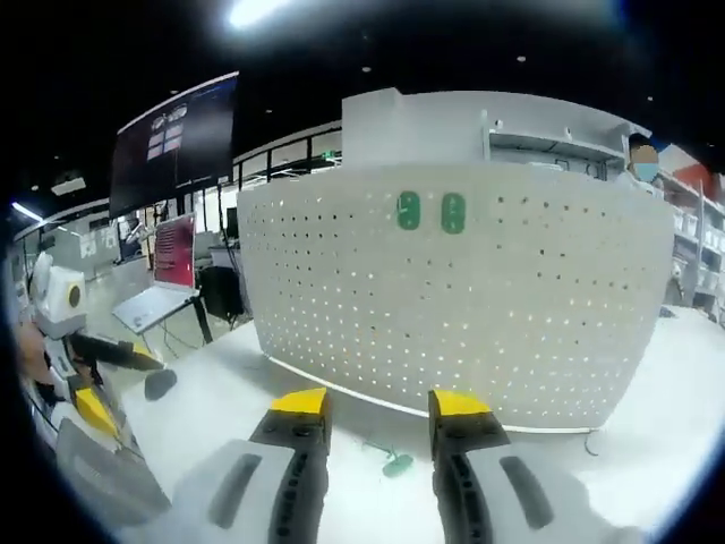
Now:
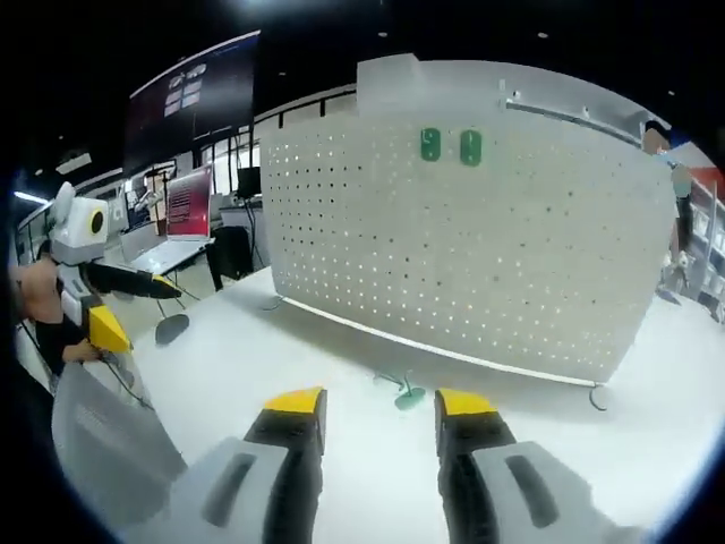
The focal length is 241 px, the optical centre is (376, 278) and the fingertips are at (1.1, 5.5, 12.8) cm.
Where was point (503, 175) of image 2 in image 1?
[487, 239]
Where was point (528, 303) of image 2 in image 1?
[518, 366]
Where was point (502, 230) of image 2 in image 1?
[487, 297]
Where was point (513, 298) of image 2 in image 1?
[502, 363]
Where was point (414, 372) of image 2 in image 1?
[400, 439]
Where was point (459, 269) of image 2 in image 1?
[444, 331]
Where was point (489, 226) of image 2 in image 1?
[474, 294]
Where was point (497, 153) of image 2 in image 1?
[481, 216]
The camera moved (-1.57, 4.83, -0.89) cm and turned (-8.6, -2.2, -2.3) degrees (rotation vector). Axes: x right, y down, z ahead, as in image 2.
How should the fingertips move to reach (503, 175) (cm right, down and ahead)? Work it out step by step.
In image 1: (487, 239)
Lens distortion: too large to triangulate
Depth by eye ≈ 23.6 cm
Right of the camera ≈ 14.9 cm
Down from the camera ≈ -12.2 cm
Offset = (right, down, depth) - fingertips = (14.9, -12.2, 23.6) - (1.1, 5.5, 12.8) = (13.8, -17.7, 10.8) cm
If I closed now, would that point be between the fingertips? no
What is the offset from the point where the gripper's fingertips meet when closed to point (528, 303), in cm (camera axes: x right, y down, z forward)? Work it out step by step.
In image 1: (518, 366)
Lens distortion: too large to triangulate
Depth by eye ≈ 27.7 cm
Right of the camera ≈ 20.4 cm
Down from the camera ≈ 3.4 cm
Offset = (right, down, depth) - fingertips = (20.4, 3.4, 27.7) - (1.1, 5.5, 12.8) = (19.3, -2.1, 14.9) cm
If I closed now, would that point be between the fingertips? no
